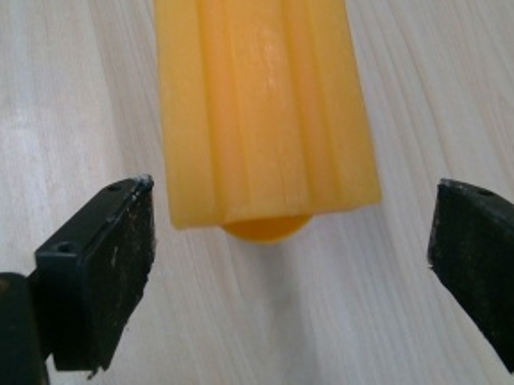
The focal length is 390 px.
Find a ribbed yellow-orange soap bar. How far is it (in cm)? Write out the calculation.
Location: (271, 162)
Endpoints: (162, 100), (359, 87)
Size in pixels = sqrt((359 - 162)^2 + (100 - 87)^2) = 197 px
True size ≈ 6.9 cm
Distance = focal length * true size / size in pixels = 390 * 6.9 / 197 = 13.7 cm
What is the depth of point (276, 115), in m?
0.131
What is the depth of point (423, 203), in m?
0.226
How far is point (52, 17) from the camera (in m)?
0.221
